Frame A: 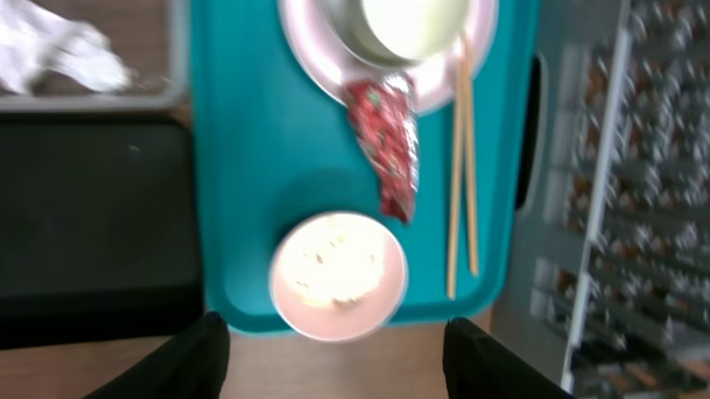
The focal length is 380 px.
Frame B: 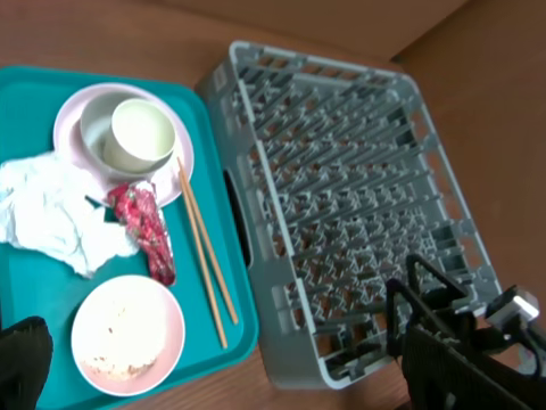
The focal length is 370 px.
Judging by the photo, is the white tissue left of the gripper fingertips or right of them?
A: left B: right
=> A
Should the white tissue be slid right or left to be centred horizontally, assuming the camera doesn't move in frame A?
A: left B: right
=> B
